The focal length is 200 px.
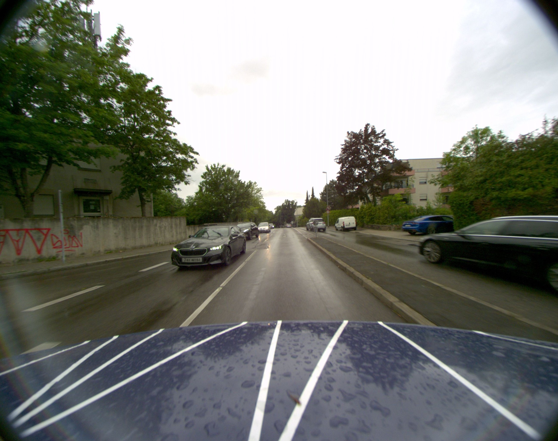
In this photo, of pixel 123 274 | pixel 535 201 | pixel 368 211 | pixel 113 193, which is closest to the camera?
pixel 123 274

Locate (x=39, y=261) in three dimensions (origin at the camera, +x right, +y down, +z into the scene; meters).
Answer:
(-10.80, 1.73, 8.78)

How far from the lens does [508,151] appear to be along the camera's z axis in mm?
10478

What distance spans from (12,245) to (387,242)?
18491 millimetres

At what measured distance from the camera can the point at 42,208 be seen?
45.4 ft

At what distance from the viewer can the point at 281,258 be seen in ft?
28.3

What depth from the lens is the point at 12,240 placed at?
26.7ft

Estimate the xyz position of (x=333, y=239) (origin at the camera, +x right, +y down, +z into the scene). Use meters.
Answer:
(3.95, 1.29, 14.54)

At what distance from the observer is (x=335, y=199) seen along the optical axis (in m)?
55.2

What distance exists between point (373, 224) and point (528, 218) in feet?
47.0

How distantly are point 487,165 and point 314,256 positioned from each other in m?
11.2

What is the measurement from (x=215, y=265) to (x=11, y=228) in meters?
9.17

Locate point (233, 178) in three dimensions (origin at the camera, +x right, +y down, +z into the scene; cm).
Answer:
(-843, -796, 3565)

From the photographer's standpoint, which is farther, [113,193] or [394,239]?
[113,193]

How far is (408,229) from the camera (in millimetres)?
14274

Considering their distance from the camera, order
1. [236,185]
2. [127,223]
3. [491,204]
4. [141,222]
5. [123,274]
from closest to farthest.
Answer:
[123,274] → [491,204] → [127,223] → [141,222] → [236,185]

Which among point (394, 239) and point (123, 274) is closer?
point (123, 274)

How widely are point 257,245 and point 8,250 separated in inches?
436

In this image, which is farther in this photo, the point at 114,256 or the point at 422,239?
the point at 422,239

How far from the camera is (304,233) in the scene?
22303 mm

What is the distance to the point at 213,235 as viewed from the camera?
933 centimetres

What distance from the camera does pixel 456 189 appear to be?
41.8 feet

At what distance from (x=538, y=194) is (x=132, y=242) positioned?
807 inches
